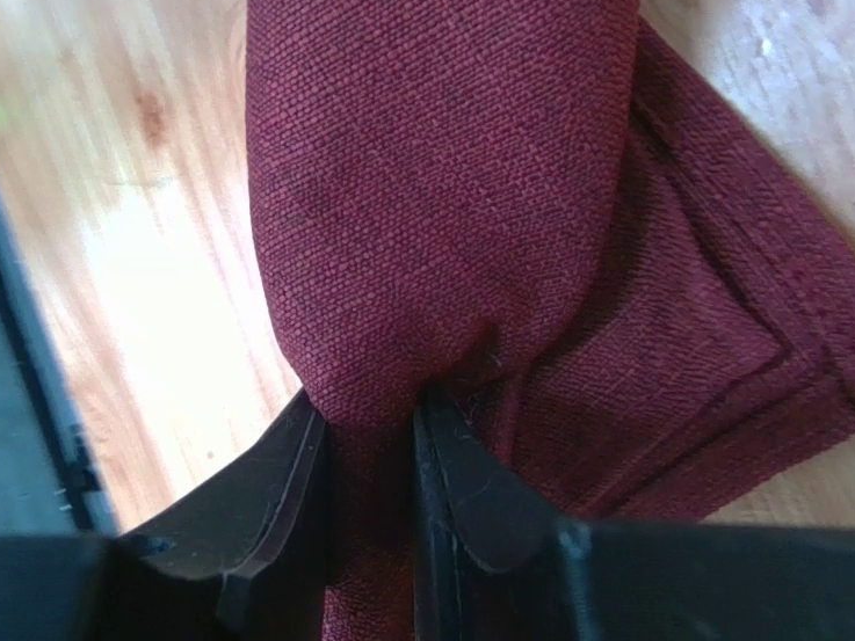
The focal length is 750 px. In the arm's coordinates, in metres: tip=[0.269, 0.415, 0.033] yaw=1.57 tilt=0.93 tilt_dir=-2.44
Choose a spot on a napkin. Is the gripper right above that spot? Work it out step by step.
Napkin: at (439, 126)
Spot straight below the gripper: (421, 378)
Error right in the image ≈ 0.028 m
Error up in the image ≈ 0.052 m
Image right, in the arm's axes = (cos(yaw), sin(yaw)) = (cos(1.57), sin(1.57)) = (0.001, 1.000)
Image up, in the arm's axes = (-sin(yaw), cos(yaw)) = (-1.000, 0.001)
Move = error right * image right + error up * image up = 0.028 * (0.001, 1.000) + 0.052 * (-1.000, 0.001) = (-0.052, 0.028) m
Goal = tip + move = (0.269, 0.415) + (-0.052, 0.028) = (0.217, 0.443) m
Length of the move = sqrt((-0.052)^2 + 0.028^2) = 0.059 m
Lined up (within 0.02 m)? 0.059 >= 0.02, so no
